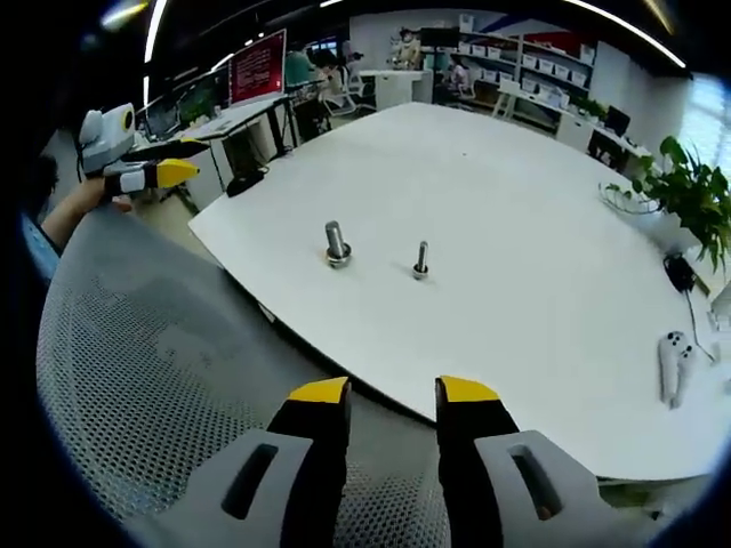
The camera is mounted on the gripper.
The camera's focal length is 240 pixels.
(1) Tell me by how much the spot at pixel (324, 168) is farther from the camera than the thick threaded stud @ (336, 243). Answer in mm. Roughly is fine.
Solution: Approx. 236 mm.
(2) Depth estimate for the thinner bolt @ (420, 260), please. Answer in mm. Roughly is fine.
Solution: Approx. 302 mm.
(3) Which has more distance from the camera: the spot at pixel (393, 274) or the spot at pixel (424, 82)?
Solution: The spot at pixel (424, 82).
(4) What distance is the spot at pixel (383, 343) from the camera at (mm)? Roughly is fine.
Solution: Approx. 268 mm.
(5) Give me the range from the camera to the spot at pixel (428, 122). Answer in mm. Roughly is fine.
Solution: Approx. 786 mm.
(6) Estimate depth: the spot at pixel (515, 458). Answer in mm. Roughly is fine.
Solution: Approx. 51 mm.
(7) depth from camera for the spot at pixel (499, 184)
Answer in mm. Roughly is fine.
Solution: Approx. 480 mm.
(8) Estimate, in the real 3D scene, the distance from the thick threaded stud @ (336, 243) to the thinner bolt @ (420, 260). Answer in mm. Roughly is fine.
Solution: Approx. 114 mm.
